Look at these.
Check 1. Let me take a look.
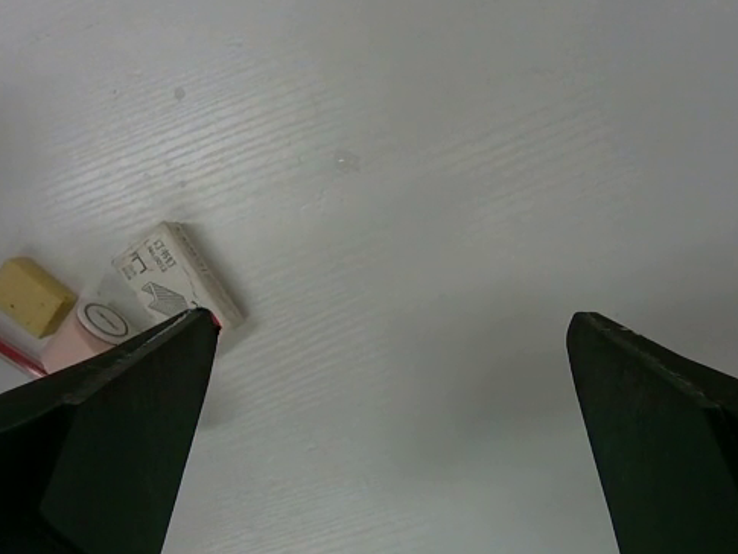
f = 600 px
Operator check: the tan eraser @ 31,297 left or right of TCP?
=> Left.
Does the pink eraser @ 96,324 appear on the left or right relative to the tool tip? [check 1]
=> Left.
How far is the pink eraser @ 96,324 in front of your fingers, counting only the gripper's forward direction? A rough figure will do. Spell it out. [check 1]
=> Fifty-five millimetres.
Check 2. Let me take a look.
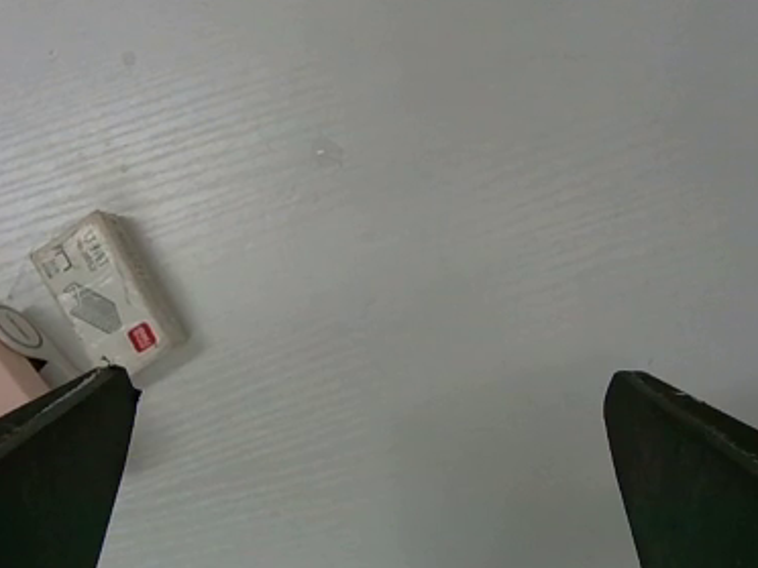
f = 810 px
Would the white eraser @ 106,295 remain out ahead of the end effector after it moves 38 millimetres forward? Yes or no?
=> Yes.
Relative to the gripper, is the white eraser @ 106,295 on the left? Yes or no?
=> Yes.
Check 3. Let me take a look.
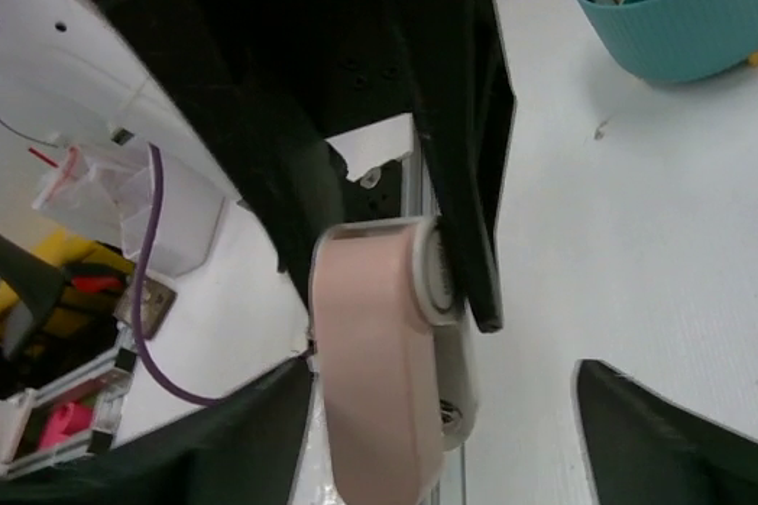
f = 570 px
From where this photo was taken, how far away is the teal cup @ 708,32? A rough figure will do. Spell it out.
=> Three hundred sixty-four millimetres.
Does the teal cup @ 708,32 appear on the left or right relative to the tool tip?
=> Right.
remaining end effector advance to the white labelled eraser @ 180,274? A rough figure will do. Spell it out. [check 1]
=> Seventy-one millimetres.
